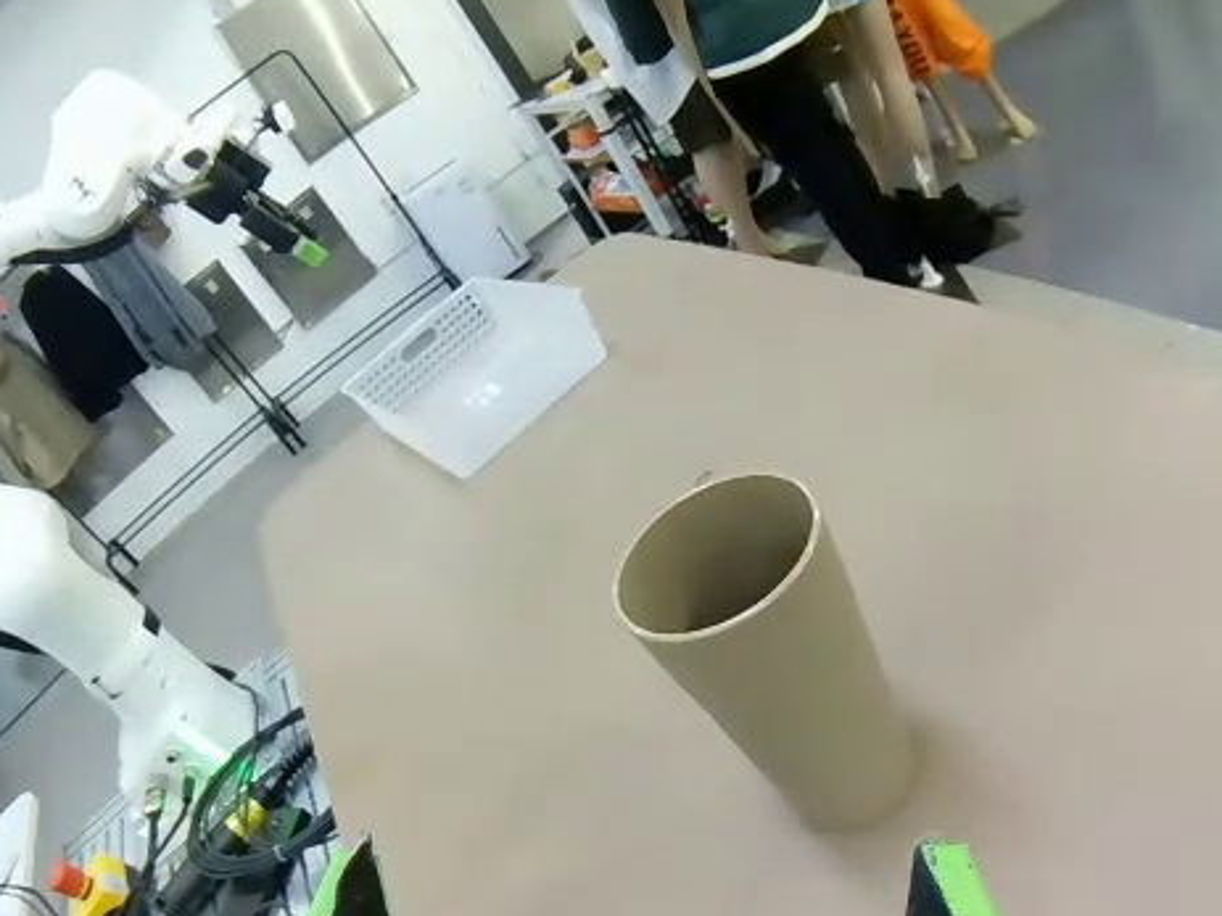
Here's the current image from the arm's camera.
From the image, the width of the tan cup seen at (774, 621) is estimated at 70 mm.
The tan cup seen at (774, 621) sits 331 mm from the camera.
